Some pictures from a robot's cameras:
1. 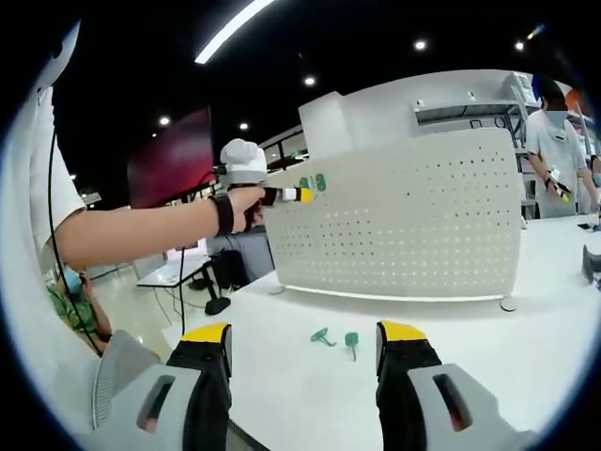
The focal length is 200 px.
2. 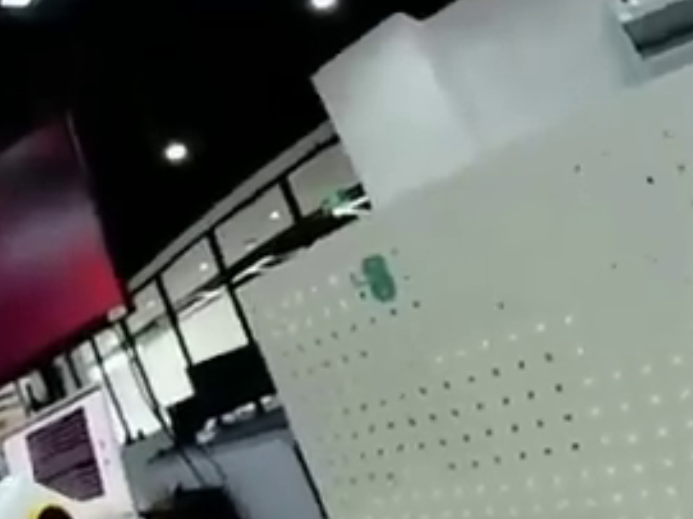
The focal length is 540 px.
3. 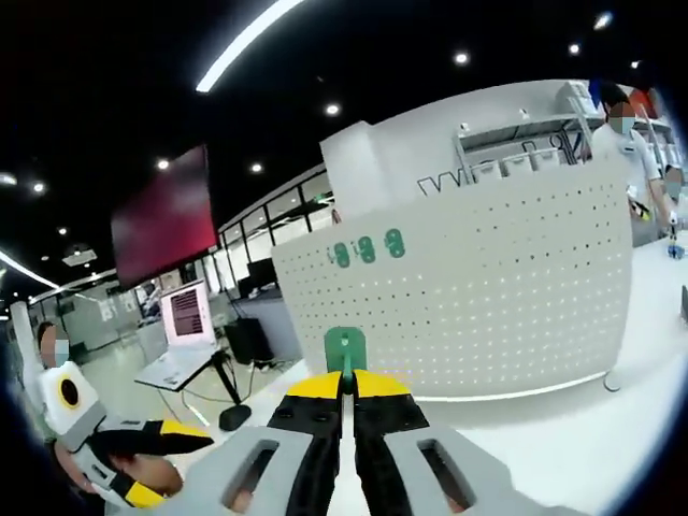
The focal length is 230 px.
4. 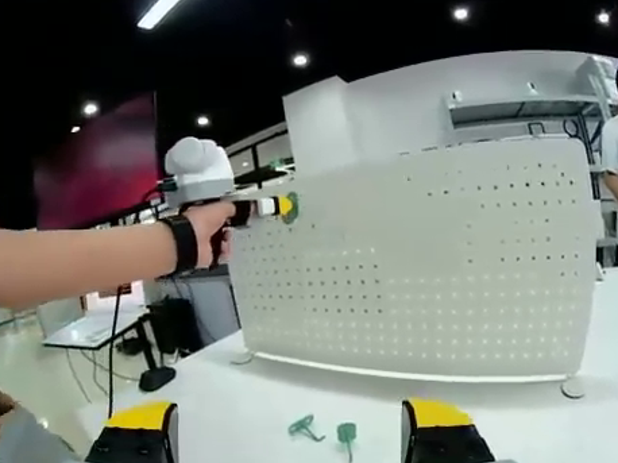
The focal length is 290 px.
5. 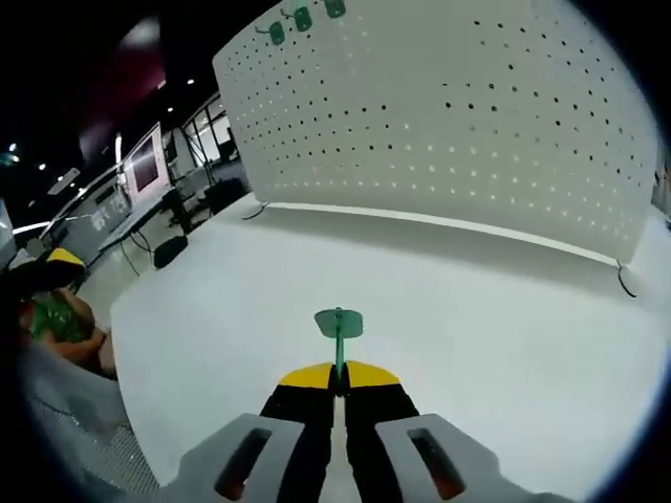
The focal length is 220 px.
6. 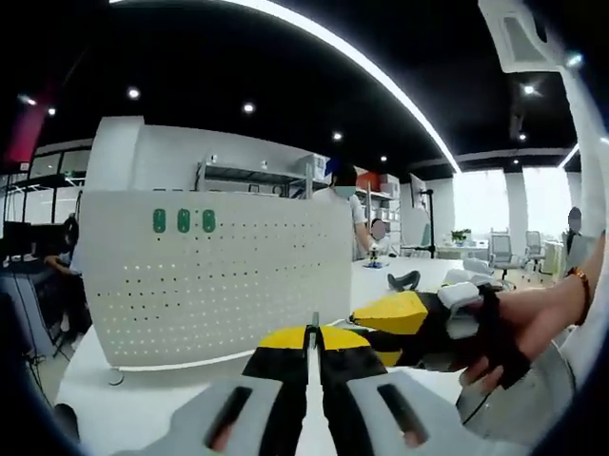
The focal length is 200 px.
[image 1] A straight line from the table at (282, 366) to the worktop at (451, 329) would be thirty-three centimetres long.
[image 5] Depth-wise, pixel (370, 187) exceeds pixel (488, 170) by ten centimetres.
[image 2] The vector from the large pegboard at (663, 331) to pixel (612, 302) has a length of five centimetres.
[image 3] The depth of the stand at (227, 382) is seventy-six centimetres.
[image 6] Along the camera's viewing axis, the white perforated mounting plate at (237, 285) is forty centimetres out.
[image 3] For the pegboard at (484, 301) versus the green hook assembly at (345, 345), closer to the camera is the green hook assembly.
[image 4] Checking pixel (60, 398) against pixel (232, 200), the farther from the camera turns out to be pixel (60, 398).
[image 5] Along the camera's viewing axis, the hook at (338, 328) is twelve centimetres out.
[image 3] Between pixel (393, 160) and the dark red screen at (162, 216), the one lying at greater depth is pixel (393, 160).
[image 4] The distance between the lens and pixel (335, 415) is thirty-seven centimetres.
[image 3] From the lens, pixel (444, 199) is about twenty-nine centimetres away.
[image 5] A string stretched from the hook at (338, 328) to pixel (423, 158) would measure twenty-two centimetres.
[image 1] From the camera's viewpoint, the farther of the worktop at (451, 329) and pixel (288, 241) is pixel (288, 241).
